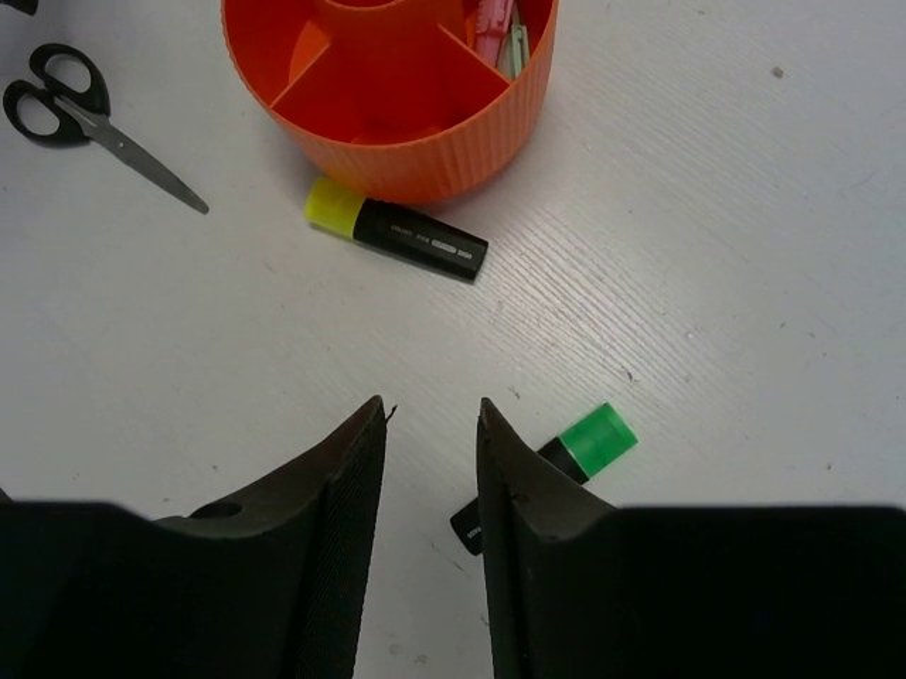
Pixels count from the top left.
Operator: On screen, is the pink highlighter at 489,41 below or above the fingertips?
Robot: In the photo, the pink highlighter at 489,41 is above the fingertips.
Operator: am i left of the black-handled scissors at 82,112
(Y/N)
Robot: N.
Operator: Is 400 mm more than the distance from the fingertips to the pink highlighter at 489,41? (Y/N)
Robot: Y.
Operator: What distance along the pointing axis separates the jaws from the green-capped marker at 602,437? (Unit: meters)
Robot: Around 0.062 m to go.
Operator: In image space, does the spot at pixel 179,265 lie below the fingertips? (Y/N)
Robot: N.
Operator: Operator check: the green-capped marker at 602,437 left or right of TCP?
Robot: From what I can see, right.
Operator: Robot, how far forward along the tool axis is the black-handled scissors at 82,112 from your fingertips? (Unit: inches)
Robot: It's 10.0 in.
